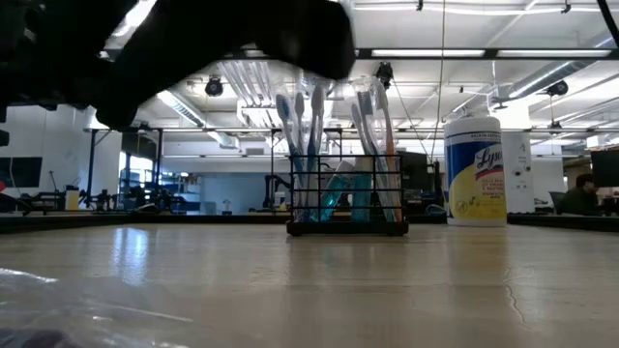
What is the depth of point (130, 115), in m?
0.48
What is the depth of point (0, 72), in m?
0.38
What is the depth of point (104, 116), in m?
0.44
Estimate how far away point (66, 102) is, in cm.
39.5
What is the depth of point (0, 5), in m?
0.39
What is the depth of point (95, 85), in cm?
37.0
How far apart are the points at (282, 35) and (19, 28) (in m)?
0.29
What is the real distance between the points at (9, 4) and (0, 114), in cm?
13.8
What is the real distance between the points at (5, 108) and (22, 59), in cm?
16.3
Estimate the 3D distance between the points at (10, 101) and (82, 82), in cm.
11.7
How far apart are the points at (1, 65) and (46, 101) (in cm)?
6.1
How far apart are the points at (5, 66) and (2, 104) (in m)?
0.06
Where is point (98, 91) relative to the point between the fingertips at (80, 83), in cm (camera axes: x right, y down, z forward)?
0.0, 0.0, 0.8
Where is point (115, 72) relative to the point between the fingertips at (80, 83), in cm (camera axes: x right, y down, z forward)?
0.5, -0.6, 0.8
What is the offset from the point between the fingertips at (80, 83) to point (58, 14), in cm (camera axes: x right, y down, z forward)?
0.3, -1.5, -1.2
